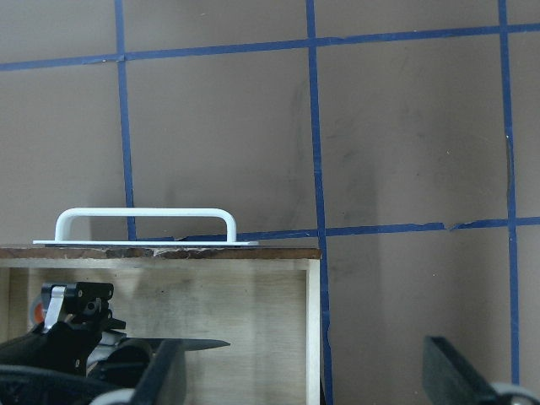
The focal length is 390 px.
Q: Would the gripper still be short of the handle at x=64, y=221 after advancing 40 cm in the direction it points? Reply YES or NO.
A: NO
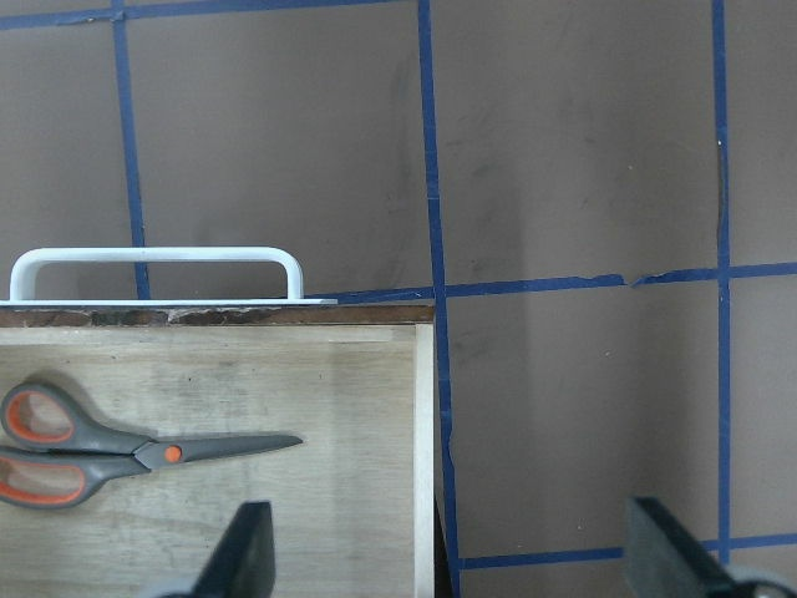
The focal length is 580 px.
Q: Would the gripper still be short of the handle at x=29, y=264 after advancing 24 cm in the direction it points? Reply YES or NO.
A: NO
